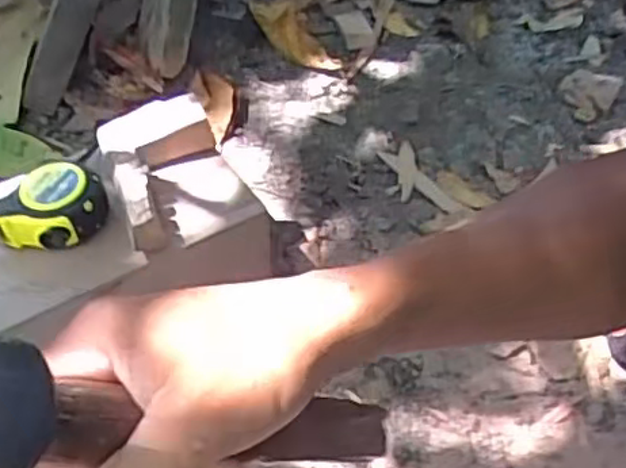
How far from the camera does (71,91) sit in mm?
1027

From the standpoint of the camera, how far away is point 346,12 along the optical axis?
113.3 cm

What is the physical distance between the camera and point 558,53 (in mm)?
1061

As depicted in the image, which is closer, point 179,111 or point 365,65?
point 179,111

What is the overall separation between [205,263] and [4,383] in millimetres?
514

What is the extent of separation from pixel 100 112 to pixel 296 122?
25.7 centimetres

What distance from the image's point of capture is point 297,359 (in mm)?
273

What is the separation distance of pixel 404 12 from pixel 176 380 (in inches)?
37.47

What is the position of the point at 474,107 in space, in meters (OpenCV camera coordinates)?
(0.209, -0.164, 1.005)

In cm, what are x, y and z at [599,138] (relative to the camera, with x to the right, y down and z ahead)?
(35.6, -11.9, 97.2)

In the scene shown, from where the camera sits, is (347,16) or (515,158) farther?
(347,16)

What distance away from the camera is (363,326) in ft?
0.971

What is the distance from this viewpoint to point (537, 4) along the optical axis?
3.671 ft

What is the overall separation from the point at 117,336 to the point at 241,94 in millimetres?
793

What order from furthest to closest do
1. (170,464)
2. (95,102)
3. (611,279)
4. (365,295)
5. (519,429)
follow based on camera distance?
(95,102)
(519,429)
(611,279)
(365,295)
(170,464)

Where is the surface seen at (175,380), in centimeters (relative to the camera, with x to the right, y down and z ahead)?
(-4.6, 4.9, 25.6)

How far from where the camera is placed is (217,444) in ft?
0.829

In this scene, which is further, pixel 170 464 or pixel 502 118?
pixel 502 118

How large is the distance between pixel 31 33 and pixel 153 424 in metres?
0.997

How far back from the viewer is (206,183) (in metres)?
0.754

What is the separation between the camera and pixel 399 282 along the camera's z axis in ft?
1.009

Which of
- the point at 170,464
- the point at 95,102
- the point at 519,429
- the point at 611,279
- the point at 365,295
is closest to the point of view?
the point at 170,464

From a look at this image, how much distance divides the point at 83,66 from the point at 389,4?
44.6 centimetres
